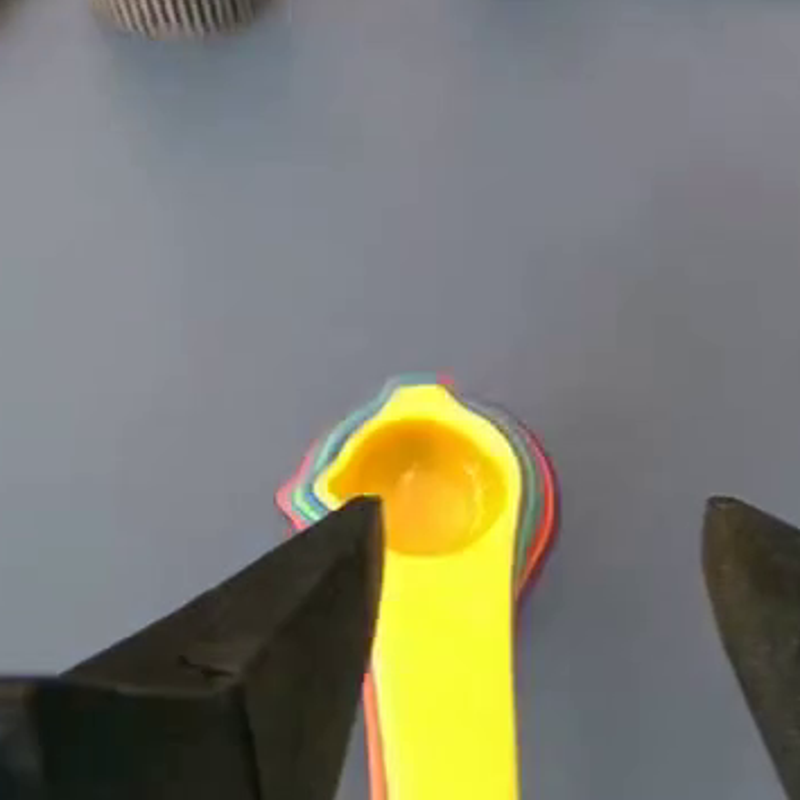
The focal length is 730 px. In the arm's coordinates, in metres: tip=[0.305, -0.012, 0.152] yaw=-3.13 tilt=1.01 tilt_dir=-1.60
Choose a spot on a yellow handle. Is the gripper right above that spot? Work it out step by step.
Yellow handle: pixel (439, 667)
Going straight down, the gripper lands at: (498, 717)
Gap right in the picture ≈ -0.016 m
Gap up in the picture ≈ 0.012 m
Picture right, in the arm's axes = (cos(yaw), sin(yaw)) = (cos(-3.13), sin(-3.13)) = (-1.000, -0.012)
Picture up, in the arm's axes = (-sin(yaw), cos(yaw)) = (0.012, -1.000)
Move = gap right × picture right + gap up × picture up = -0.016 × (-1.000, -0.012) + 0.012 × (0.012, -1.000) = (0.016, -0.012) m
New position = tip + move = (0.305, -0.012) + (0.016, -0.012) = (0.321, -0.024) m
Distance to move = √(0.016² + (-0.012)²) = 0.02000 m
Lined up (within 0.02 m)? 0.02000 ≥ 0.02, so no
